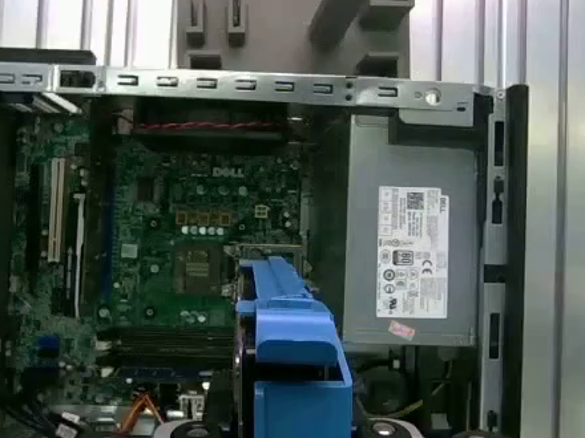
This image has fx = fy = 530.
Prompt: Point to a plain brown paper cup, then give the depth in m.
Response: not in frame

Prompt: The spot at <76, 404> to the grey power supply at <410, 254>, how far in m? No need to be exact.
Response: 0.31

